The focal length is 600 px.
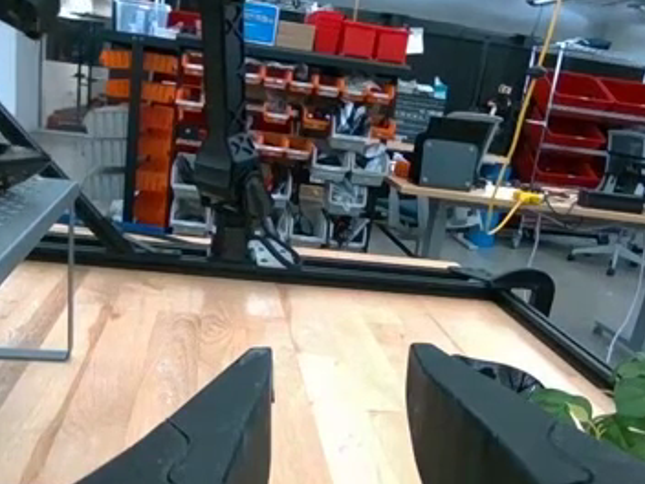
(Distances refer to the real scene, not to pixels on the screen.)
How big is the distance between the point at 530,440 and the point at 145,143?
9.002 feet

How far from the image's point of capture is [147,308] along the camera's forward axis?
24.70 inches

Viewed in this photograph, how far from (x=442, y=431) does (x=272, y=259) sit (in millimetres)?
715

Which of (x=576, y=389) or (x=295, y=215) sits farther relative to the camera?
(x=295, y=215)

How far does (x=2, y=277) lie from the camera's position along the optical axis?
26.4 cm

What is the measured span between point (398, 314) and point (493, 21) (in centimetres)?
456.8

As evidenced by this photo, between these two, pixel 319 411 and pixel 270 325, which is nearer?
pixel 319 411

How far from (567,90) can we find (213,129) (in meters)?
3.43

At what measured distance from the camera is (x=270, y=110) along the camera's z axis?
2305mm

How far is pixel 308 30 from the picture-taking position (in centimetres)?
225.2

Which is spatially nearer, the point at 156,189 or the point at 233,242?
the point at 233,242

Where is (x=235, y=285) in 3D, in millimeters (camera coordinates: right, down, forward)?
(-111, 55, 741)

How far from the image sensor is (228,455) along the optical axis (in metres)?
0.06

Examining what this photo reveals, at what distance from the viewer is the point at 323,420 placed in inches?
18.29

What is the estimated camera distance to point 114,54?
258.7 centimetres

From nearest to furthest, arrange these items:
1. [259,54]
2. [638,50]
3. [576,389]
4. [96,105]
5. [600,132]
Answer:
[576,389] → [259,54] → [96,105] → [600,132] → [638,50]

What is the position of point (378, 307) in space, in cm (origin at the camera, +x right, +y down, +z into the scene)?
(6.8, 8.1, 74.1)

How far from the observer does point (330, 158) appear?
2354 millimetres

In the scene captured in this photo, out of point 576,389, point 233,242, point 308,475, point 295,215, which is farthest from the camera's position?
point 295,215

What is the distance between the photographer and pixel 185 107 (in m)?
2.42

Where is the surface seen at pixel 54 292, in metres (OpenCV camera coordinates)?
(-0.297, 0.056, 0.633)

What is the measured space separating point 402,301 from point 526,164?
3.09 metres

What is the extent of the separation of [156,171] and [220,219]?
6.483ft
